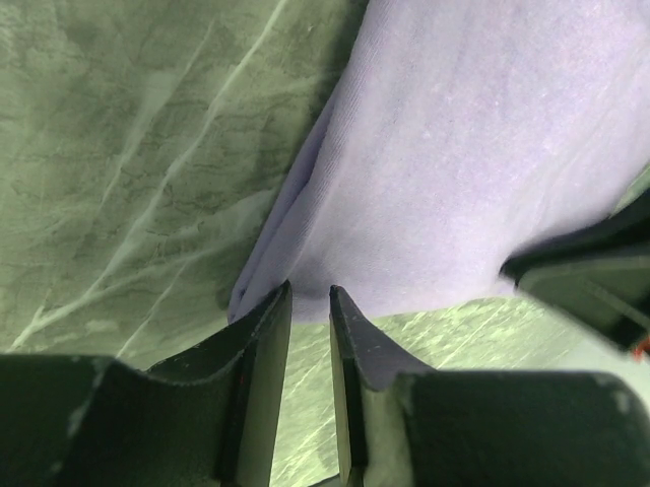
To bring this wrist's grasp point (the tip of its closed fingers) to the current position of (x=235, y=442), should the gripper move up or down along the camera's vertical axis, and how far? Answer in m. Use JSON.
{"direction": "down", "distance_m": 0.022}

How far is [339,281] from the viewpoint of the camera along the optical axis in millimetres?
166

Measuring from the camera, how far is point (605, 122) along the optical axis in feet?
0.63

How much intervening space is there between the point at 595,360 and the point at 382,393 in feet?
2.63

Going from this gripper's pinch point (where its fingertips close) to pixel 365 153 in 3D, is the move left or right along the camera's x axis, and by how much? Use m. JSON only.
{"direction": "right", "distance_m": 0.019}

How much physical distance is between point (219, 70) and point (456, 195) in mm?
111

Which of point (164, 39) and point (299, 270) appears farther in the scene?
point (299, 270)

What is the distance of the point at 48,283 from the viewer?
10.2 cm

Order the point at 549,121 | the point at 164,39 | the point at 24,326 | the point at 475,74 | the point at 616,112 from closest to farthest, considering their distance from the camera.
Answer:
the point at 164,39 < the point at 24,326 < the point at 475,74 < the point at 549,121 < the point at 616,112

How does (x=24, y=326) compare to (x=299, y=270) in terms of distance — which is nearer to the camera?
(x=24, y=326)

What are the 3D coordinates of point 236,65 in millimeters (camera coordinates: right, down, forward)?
(-21, -42, 93)

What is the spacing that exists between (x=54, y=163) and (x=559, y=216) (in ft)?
0.80

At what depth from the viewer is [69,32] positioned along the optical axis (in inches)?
2.89

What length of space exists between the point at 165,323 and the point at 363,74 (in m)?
0.10

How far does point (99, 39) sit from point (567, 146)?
19.2 cm

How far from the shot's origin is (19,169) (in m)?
0.08

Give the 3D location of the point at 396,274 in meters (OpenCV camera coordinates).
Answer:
(0.033, 0.013, 0.182)

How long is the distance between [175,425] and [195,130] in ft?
0.23

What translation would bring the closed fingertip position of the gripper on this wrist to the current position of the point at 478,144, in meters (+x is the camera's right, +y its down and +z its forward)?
(0.066, -0.057, 0.005)

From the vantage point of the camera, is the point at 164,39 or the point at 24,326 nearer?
the point at 164,39

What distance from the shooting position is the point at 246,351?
3.50 inches

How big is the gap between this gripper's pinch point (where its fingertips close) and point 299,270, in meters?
0.009

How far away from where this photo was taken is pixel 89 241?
0.331 feet

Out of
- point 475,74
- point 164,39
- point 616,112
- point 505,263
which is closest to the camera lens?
point 164,39

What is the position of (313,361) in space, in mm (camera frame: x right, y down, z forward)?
(-5, 59, 204)

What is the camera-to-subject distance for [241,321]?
0.10 m

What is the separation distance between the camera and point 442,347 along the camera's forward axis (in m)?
0.30
